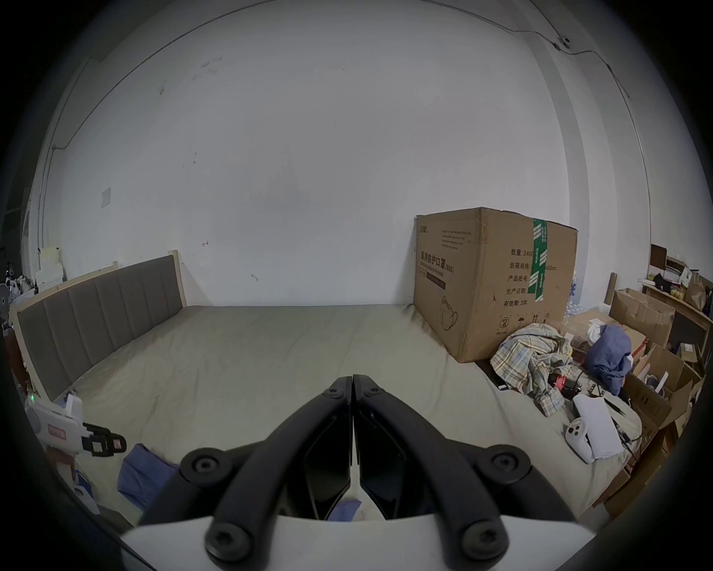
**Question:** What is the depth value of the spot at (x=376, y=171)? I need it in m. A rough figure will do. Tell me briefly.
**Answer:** The camera sees the spot at (x=376, y=171) at a depth of 1.01 m.

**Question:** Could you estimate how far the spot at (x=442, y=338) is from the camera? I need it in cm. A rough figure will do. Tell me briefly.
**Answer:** Along the camera's viewing axis, the spot at (x=442, y=338) is 77 cm out.

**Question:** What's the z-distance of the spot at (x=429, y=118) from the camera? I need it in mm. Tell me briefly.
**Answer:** In this image, the depth of the spot at (x=429, y=118) is roughly 919 mm.

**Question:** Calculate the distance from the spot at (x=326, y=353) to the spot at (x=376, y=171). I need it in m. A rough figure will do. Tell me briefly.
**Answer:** Taking depth into account, the spot at (x=326, y=353) and the spot at (x=376, y=171) are 0.92 m apart.

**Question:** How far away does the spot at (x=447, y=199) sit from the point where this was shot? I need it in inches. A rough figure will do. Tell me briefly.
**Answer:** Relative to the camera, the spot at (x=447, y=199) sits at a depth of 41 in.

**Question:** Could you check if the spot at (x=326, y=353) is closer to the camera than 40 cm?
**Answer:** No

